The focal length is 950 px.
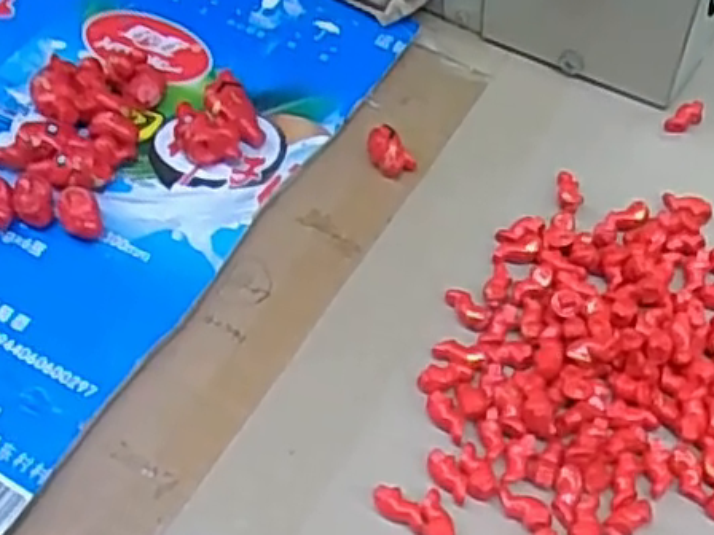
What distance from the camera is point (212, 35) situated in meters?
0.420

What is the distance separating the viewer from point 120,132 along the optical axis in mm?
371

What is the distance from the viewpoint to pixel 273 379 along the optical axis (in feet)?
1.059

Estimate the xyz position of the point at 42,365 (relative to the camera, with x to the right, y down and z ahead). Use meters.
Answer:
(-0.107, 0.033, 0.327)

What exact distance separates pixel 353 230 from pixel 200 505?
0.383 feet

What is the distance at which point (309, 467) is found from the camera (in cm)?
30.2

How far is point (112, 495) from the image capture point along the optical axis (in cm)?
30.1

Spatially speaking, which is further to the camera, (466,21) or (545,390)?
(466,21)

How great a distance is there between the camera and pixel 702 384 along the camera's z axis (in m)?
0.301

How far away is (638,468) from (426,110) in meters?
0.171

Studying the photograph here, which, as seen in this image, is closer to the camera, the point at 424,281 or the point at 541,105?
the point at 424,281

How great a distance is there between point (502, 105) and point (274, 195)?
0.103m

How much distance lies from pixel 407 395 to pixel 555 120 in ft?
0.463

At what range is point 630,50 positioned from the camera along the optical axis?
1.261ft

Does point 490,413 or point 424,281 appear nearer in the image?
point 490,413

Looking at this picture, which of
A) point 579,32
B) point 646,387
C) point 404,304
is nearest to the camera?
point 646,387

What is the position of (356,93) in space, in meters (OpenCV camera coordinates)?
(0.000, -0.073, 0.394)

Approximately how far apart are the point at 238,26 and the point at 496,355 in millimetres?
199

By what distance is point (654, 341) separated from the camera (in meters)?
0.306

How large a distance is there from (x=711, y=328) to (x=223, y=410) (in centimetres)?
16.7

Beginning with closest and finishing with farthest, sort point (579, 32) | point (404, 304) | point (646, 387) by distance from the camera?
point (646, 387) < point (404, 304) < point (579, 32)

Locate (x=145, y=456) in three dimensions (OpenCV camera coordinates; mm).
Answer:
(-68, 61, 310)

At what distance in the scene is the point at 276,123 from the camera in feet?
1.258
